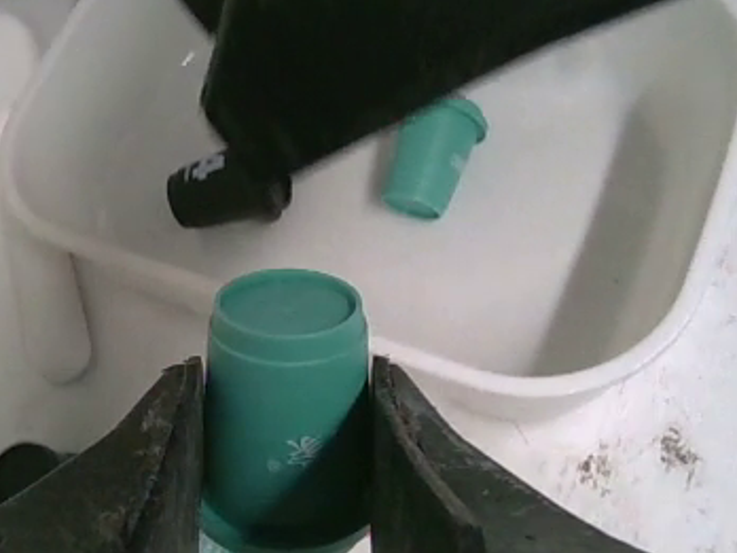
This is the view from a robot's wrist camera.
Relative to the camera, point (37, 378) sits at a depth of 32.4 cm.
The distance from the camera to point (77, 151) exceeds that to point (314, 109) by 24.8 cm.
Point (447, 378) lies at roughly 24.1 cm from the camera.
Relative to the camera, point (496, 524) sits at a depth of 8.5 cm.
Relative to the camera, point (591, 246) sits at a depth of 31.5 cm.
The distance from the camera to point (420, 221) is 32.9 cm.
